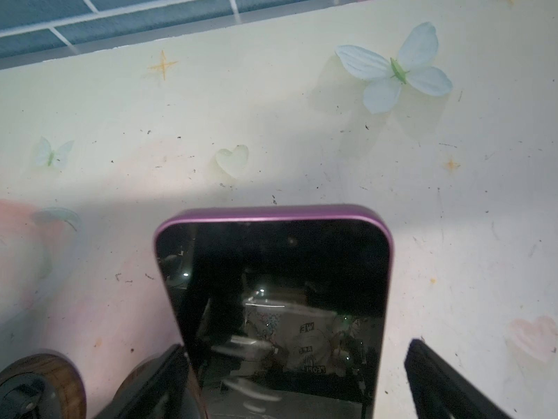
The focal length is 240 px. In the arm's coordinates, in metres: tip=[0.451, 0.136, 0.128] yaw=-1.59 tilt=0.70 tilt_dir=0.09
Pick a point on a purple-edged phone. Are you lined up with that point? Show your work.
Purple-edged phone: at (279, 290)
Where the gripper would land if lowered straight down: (302, 313)
Error right in the image ~ -0.001 m
Error up in the image ~ 0.024 m
Image right, in the arm's axes = (cos(yaw), sin(yaw)) = (cos(-1.59), sin(-1.59)) = (-0.019, -1.000)
Image up, in the arm's axes = (-sin(yaw), cos(yaw)) = (1.000, -0.019)
Move = error right * image right + error up * image up = -0.001 * (-0.019, -1.000) + 0.024 * (1.000, -0.019) = (0.024, 0.001) m
Target = tip + move = (0.451, 0.136) + (0.024, 0.001) = (0.475, 0.137) m
Distance to move = sqrt(0.024**2 + 0.001**2) = 0.024 m
Lined up (within 0.02 m)? 0.024 >= 0.02, so no
